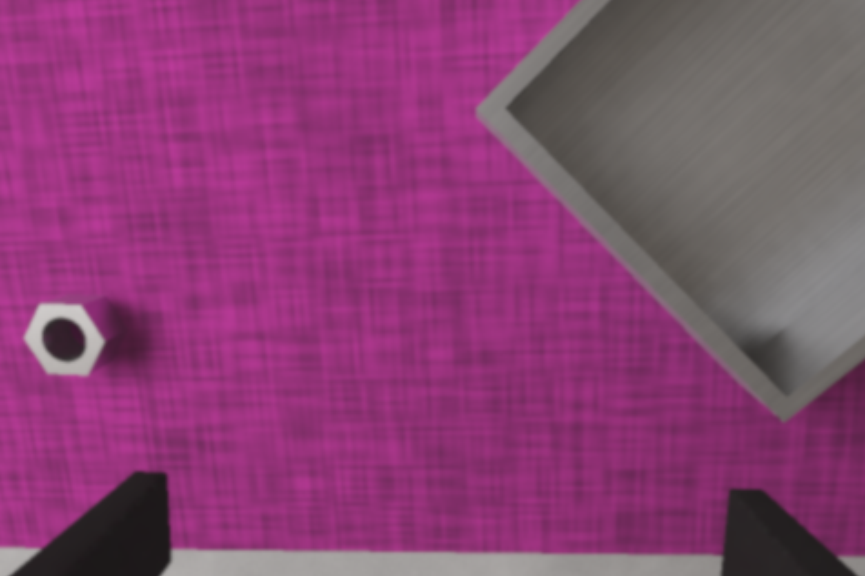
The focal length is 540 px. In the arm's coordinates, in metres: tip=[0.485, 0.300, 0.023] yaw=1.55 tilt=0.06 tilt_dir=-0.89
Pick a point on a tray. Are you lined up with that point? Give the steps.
Tray: at (740, 129)
Spot straight below the gripper: (460, 346)
Gap right in the picture ≈ 0.087 m
Gap up in the picture ≈ 0.079 m
Picture right, in the arm's axes = (cos(yaw), sin(yaw)) = (cos(1.55), sin(1.55)) = (0.021, 1.000)
Picture up, in the arm's axes = (-sin(yaw), cos(yaw)) = (-1.000, 0.021)
Move = gap right · picture right + gap up · picture up = 0.087 · (0.021, 1.000) + 0.079 · (-1.000, 0.021) = (-0.077, 0.089) m
Target = tip + move = (0.485, 0.300) + (-0.077, 0.089) = (0.408, 0.389) m
Length of the move = √((-0.077)² + 0.089²) = 0.118 m
Lined up (within 0.02 m)? 0.118 ≥ 0.02, so no
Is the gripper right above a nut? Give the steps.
Nut: at (62, 342)
Spot straight below the gripper: (460, 346)
Gap right in the picture ≈ -0.147 m
Gap up in the picture ≈ -0.003 m
Picture right, in the arm's axes = (cos(yaw), sin(yaw)) = (cos(1.55), sin(1.55)) = (0.021, 1.000)
Picture up, in the arm's axes = (-sin(yaw), cos(yaw)) = (-1.000, 0.021)
Move = gap right · picture right + gap up · picture up = -0.147 · (0.021, 1.000) + (-0.003) · (-1.000, 0.021) = (0.000, -0.147) m
Target = tip + move = (0.485, 0.300) + (0.000, -0.147) = (0.485, 0.153) m
Length of the move = √(0.000² + (-0.147)²) = 0.147 m
Lined up (within 0.02 m)? 0.147 ≥ 0.02, so no
